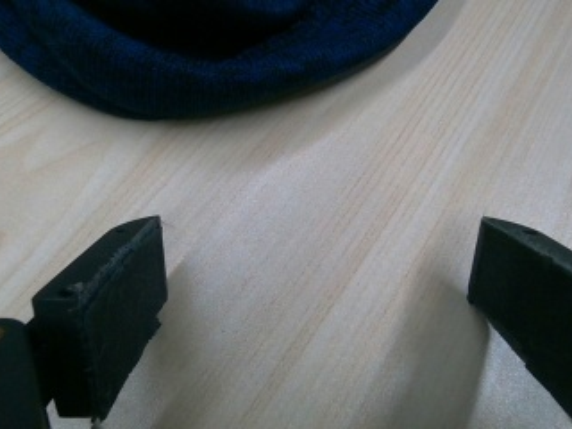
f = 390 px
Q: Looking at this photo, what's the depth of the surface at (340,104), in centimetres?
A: 14.7 centimetres
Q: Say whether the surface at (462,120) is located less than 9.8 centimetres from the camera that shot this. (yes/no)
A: no
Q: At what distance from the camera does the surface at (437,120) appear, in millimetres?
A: 143 millimetres
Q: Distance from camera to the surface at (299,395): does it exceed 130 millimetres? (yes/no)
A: no
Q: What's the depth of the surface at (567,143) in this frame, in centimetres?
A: 13.9 centimetres
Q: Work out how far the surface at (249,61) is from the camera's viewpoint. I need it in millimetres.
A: 135 millimetres
